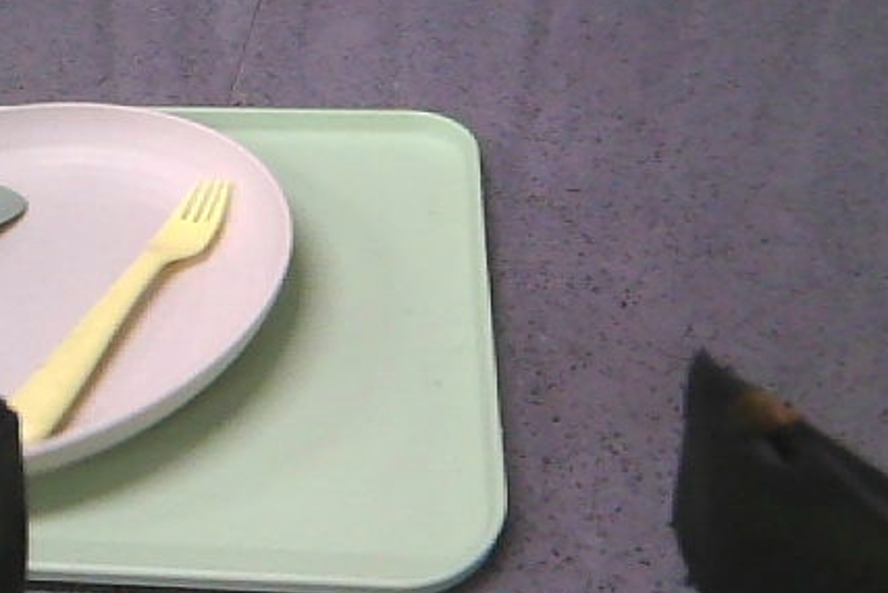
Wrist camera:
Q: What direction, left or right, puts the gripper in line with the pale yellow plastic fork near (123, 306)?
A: Left.
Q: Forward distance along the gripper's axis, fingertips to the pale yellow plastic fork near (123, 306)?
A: Approximately 0.266 m.
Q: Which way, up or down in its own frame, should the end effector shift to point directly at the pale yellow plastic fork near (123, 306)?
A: Down.
